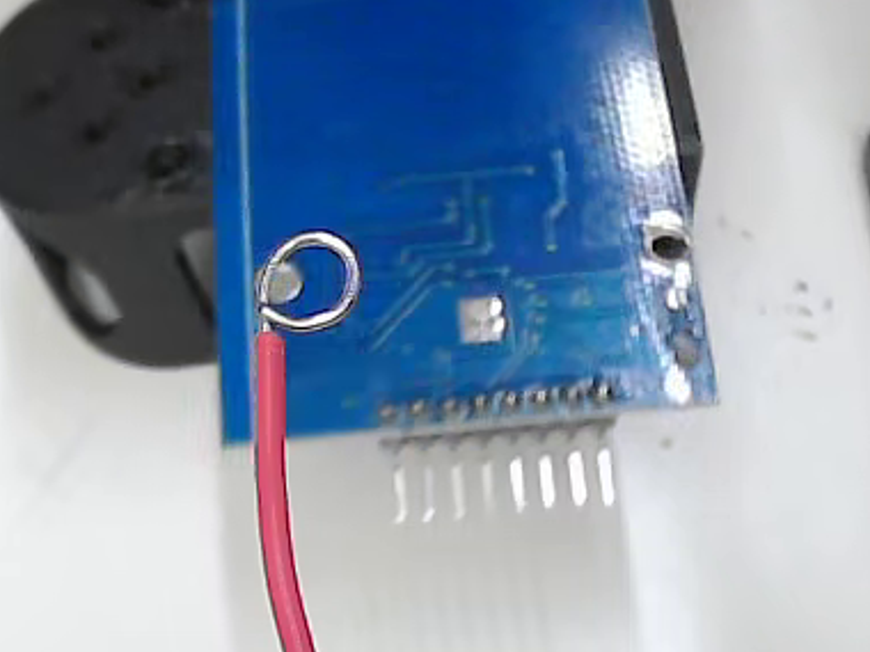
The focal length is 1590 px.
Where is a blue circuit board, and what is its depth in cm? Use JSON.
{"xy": [454, 110], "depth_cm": 29.1}
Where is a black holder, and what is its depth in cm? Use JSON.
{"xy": [88, 113], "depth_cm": 30.3}
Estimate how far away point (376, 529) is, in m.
0.351
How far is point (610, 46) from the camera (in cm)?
29.4
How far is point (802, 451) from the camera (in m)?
0.349
